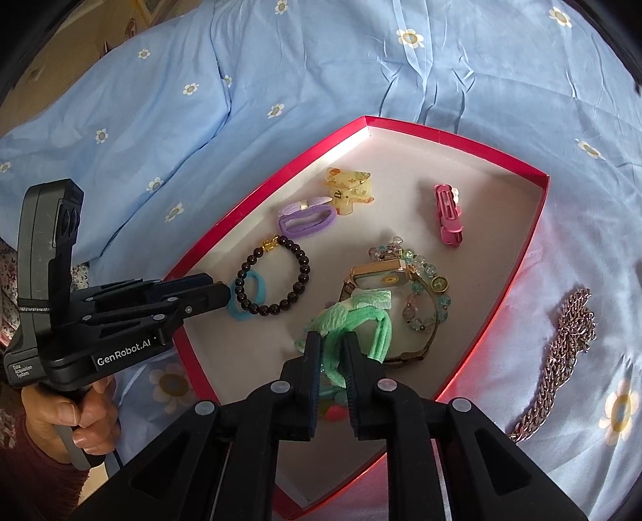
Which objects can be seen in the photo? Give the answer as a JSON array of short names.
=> ["shallow box", "wristwatch", "dark beaded bracelet", "green and clear beaded bracelet", "blue band", "purple hair clip", "yellow hair clip", "pink hair clip", "mint green cord", "metal chain", "floral sheet", "black grippers", "hand"]
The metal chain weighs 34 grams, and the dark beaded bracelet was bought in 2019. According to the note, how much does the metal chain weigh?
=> The metal chain weighs 34 grams.
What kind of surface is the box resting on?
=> It is resting on a light blue fabric sheet with a daisy-like flower print.
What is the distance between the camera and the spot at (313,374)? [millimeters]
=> roughly 84 mm
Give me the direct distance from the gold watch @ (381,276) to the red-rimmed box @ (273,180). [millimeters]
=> roughly 147 mm
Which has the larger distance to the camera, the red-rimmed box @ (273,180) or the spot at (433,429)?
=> the red-rimmed box @ (273,180)
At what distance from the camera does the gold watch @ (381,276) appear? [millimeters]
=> roughly 138 mm
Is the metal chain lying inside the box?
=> No, the chain is lying on the fabric outside the box.
